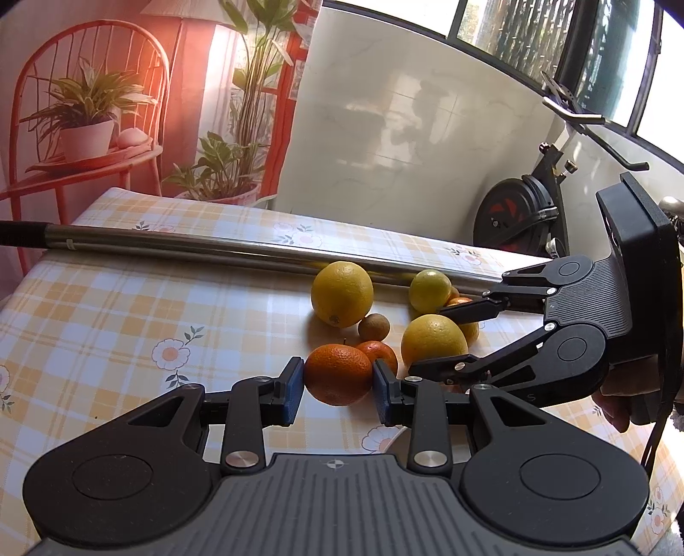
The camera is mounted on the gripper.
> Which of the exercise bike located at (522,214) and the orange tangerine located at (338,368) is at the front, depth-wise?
the orange tangerine
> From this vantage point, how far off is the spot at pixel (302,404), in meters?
0.22 meters
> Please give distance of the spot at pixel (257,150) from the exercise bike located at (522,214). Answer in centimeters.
107 centimeters
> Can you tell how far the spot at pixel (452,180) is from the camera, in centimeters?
145 centimeters
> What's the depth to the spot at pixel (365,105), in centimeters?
119 centimeters
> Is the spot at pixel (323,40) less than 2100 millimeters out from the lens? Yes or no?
yes
